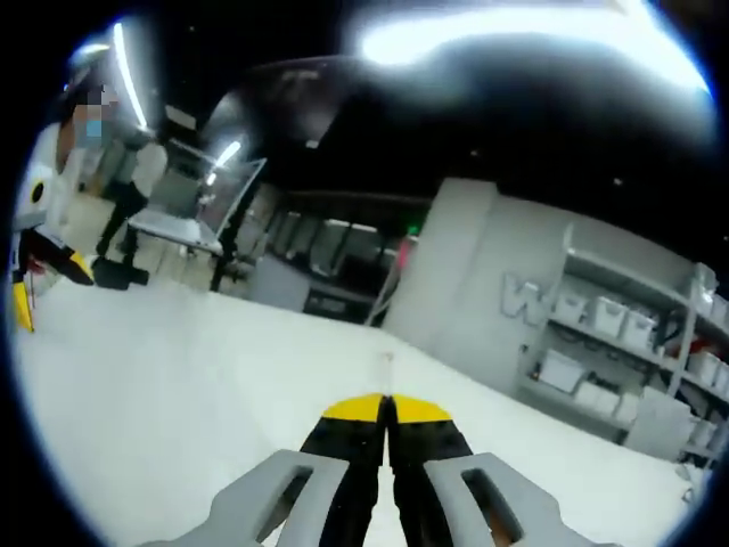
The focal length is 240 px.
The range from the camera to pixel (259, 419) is 9.0 inches.
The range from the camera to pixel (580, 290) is 69.9 inches.
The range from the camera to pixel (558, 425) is 20.9 inches.
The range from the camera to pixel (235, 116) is 21.2 inches.
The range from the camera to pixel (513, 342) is 87.4 inches.
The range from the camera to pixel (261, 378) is 12.5 inches.
